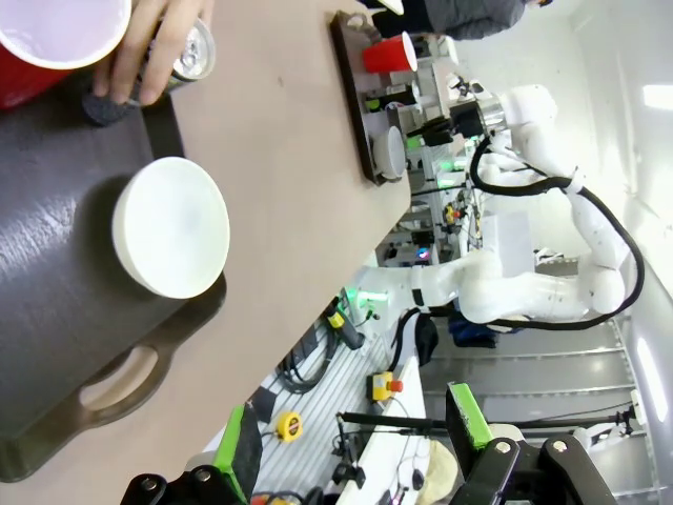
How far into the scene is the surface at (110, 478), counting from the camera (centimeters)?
about 27.1 cm
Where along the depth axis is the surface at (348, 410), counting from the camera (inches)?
about 39.0 in
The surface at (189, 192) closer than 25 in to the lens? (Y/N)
Y
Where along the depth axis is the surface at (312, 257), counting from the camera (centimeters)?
about 59.0 cm
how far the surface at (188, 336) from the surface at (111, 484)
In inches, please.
about 6.6 in
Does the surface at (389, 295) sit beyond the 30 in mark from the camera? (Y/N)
Y
